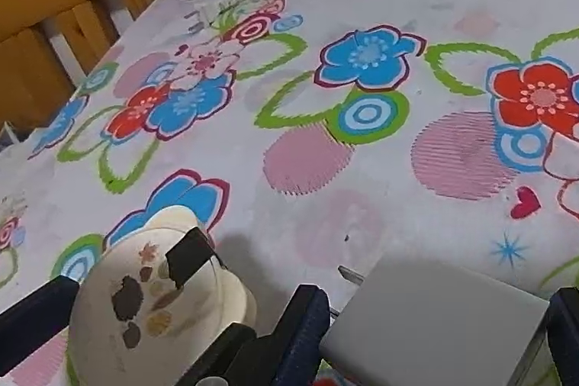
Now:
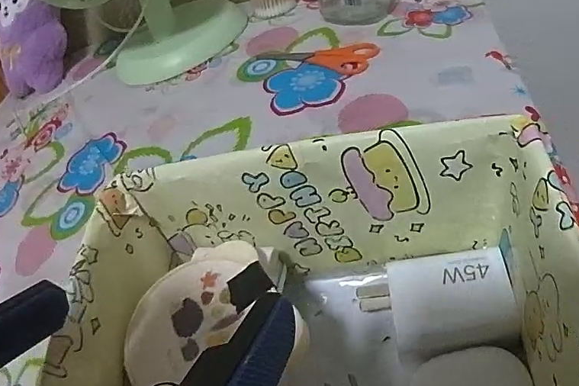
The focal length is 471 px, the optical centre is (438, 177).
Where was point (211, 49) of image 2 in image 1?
out of view
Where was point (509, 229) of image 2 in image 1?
out of view
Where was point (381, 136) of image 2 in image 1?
out of view
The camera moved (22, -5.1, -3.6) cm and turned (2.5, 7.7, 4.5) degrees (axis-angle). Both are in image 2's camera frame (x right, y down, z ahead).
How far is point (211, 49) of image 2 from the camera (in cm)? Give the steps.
Match in image 1: out of view, so can't triangulate
Estimated depth ≈ 44.6 cm
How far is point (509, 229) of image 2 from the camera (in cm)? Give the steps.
Match in image 1: out of view, so can't triangulate
Estimated depth ≈ 20.4 cm
